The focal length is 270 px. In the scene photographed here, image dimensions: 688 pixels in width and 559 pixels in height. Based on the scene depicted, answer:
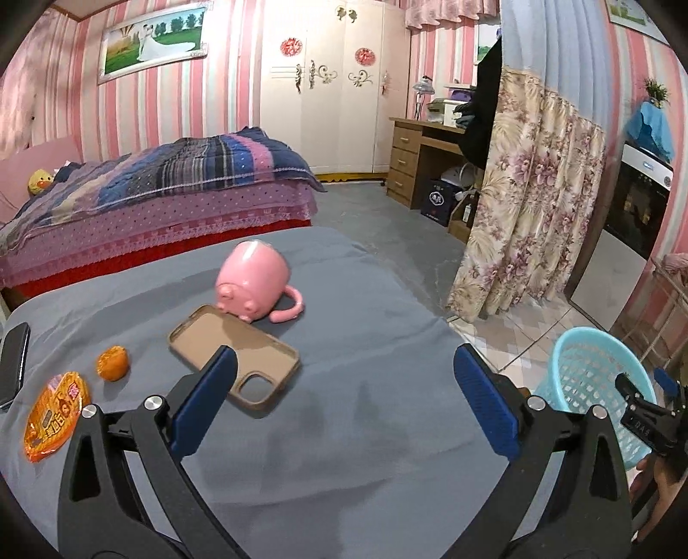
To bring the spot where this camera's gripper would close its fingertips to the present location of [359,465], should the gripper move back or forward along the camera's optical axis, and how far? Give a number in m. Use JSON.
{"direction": "forward", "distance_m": 0.037}

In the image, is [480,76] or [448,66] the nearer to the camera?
[480,76]

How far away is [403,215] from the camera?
2.00m

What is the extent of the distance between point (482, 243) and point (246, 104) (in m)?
2.80

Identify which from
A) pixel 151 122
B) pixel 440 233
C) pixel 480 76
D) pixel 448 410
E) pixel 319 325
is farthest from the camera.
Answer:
pixel 151 122

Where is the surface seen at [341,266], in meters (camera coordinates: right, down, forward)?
(-0.003, -0.010, 0.386)

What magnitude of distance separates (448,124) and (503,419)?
2.32 metres

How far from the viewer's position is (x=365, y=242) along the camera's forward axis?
5.140 feet

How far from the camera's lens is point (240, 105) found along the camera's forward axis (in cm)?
232.5

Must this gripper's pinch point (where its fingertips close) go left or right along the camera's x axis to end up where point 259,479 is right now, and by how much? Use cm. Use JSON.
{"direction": "left", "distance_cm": 6.4}

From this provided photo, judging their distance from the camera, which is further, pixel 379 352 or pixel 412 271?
pixel 412 271

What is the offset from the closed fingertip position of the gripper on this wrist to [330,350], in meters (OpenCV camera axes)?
(-0.014, 0.044, 0.134)

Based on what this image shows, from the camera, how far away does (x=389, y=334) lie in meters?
0.28

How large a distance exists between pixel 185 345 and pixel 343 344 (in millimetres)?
175

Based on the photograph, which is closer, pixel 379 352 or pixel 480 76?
pixel 379 352

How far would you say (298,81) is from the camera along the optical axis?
1946 millimetres

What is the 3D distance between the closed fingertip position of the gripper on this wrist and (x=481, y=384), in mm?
71

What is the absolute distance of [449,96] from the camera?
68.75 inches

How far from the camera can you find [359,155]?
8.563 ft

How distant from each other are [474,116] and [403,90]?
1555mm

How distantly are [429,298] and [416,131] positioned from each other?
1.39m

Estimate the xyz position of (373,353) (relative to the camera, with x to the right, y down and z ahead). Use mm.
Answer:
(30, 82, 262)

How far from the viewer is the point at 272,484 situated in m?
0.15

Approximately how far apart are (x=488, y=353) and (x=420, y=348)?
2.645ft

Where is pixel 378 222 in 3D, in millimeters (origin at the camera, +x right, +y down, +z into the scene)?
(244, -363, 1847)

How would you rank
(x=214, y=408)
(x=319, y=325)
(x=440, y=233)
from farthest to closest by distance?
(x=440, y=233), (x=319, y=325), (x=214, y=408)

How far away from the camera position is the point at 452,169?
6.163ft
